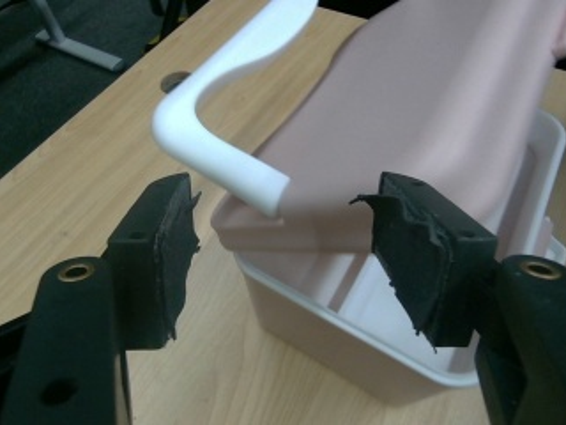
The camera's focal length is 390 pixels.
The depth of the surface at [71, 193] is 16.6 inches.
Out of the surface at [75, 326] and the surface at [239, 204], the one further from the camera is the surface at [239, 204].
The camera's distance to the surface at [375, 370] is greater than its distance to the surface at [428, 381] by 1.6 inches.
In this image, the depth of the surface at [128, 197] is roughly 16.3 inches.
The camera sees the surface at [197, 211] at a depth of 15.9 inches.
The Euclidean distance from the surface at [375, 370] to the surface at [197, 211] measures 9.6 inches.
